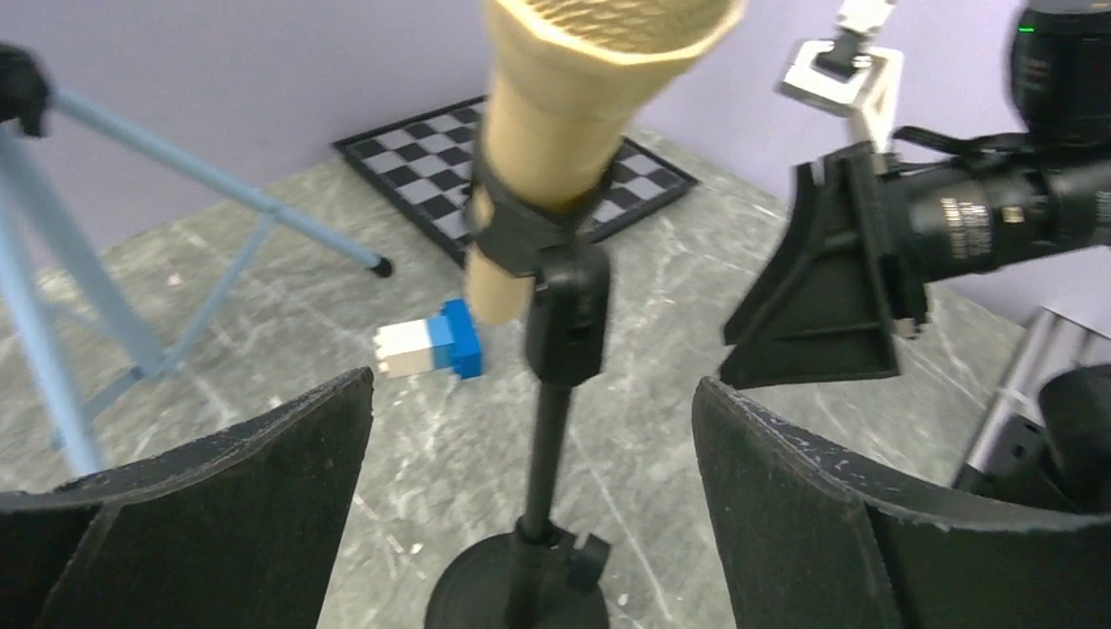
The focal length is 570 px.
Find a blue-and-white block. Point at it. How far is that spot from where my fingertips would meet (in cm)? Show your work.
Where the fingertips would meet: at (530, 384), depth ≈ 14.9 cm
Blue-and-white block: at (430, 343), depth ≈ 46.5 cm
Ahead = object depth - fingertip depth = 46.5 - 14.9 = 31.6 cm
Right of the fingertips ≈ -9.5 cm
Down from the fingertips ≈ 0.4 cm
Distance = √(ahead² + right² + down²) = √(31.6² + (-9.5)² + 0.4²) = 33.0 cm
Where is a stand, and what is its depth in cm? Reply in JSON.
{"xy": [29, 97], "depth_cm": 26.2}
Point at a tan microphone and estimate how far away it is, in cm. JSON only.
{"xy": [588, 53], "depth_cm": 9.0}
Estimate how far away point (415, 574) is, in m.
0.371
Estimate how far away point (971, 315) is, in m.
0.597
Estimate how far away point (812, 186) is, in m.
0.334
